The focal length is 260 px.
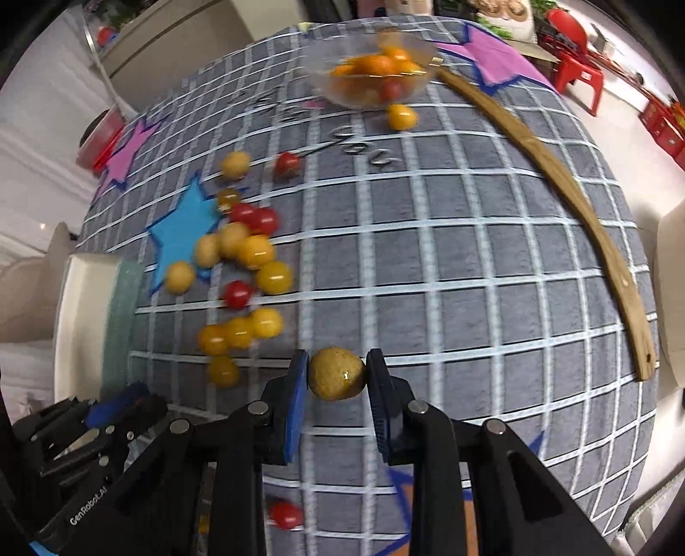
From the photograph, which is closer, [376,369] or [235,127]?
[376,369]

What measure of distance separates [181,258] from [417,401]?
21.9 centimetres

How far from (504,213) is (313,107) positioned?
0.200 meters

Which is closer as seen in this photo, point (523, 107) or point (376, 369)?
point (376, 369)

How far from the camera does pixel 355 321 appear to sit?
0.519 ft

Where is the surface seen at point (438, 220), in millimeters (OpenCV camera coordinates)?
(68, -48, 161)

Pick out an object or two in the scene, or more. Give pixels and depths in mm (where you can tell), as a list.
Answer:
- tan round fruit (336, 374): 106 mm
- cloth (449, 256): 154 mm
- curved wooden strip (576, 199)

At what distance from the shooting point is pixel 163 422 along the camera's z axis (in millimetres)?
173

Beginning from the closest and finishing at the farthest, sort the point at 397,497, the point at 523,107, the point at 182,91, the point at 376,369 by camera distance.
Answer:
the point at 376,369
the point at 397,497
the point at 523,107
the point at 182,91

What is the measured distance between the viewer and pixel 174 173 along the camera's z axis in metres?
0.244

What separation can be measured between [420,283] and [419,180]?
7.7 centimetres

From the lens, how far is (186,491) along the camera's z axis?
0.044 metres

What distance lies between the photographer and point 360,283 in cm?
16.3

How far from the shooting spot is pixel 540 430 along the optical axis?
4.44 inches

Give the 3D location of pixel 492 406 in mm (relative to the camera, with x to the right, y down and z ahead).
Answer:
(94, 69, 127)

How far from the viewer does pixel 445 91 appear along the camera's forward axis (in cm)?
18.7

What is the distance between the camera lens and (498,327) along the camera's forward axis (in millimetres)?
137

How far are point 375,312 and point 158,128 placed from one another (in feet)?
1.491
